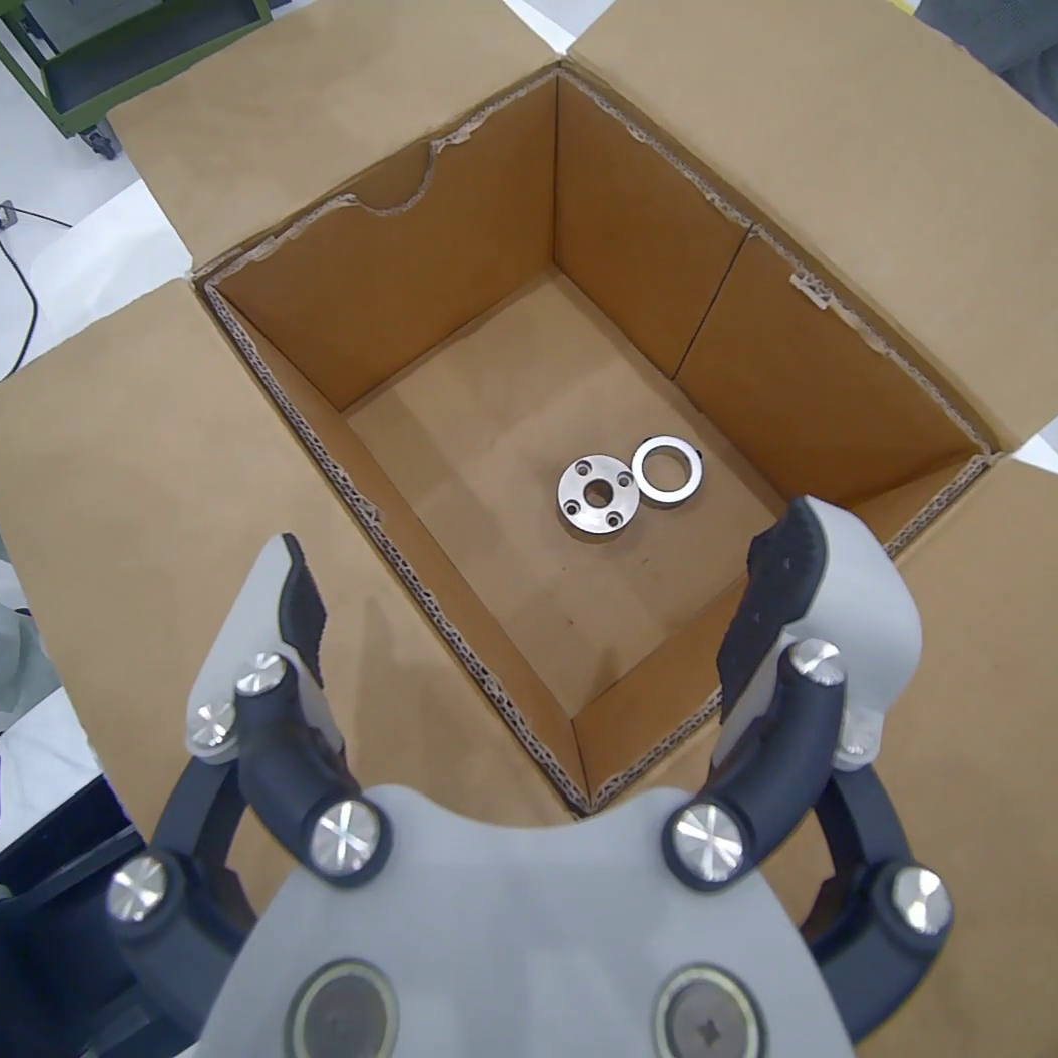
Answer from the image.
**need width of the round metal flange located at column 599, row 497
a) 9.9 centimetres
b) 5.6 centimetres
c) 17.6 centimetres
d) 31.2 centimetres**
b

